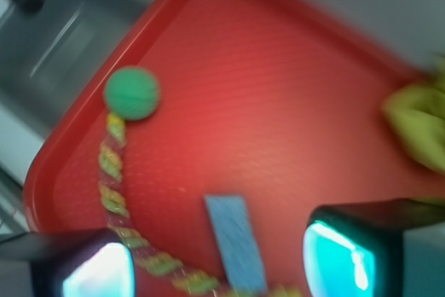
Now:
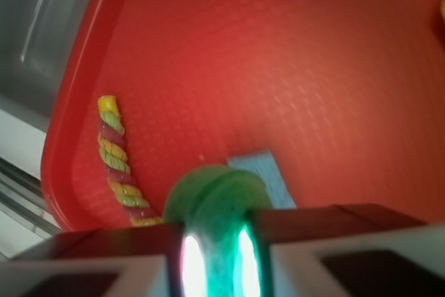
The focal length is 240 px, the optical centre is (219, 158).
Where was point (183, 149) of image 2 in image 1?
[167, 180]
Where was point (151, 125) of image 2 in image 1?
[144, 154]
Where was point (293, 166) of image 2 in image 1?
[257, 212]
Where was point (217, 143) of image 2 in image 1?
[198, 180]
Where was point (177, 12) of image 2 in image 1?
[189, 73]
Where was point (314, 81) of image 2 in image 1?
[283, 148]
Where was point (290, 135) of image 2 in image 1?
[258, 185]
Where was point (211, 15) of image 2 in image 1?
[215, 82]
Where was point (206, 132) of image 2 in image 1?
[191, 169]
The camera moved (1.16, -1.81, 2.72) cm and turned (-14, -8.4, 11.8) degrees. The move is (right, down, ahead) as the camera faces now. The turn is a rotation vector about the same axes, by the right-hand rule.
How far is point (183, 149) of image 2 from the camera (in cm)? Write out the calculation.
Same point in image 1: (167, 180)
Lens distortion: small
With the camera's turn undone = (167, 180) rotated by (14, 8.4, -11.8) degrees = (202, 128)
Parallax in y = 128 - 149 = -21 px
Pixels from centre = 128 - 158 = -30 px
Depth = (focal length · move down - pixels from centre · move ahead) / parallax = (240 · (-1.81) - (-30) · 2.72) / (-21) = (-434.4 - (-81.6)) / (-21) = -352.8 / (-21) = 16.8 cm
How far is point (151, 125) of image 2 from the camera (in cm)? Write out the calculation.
Same point in image 1: (144, 154)
Lens distortion: small
With the camera's turn undone = (144, 154) rotated by (14, 8.4, -11.8) degrees = (174, 107)
Parallax in x = 174 - 151 = 23 px
Pixels from centre = 174 - 219 = -45 px
Depth = (focal length · move right - pixels from centre · move ahead) / parallax = (240 · 1.16 - (-45) · 2.72) / 23 = (278.4 - (-122.4)) / 23 = 400.8 / 23 = 17.4 cm
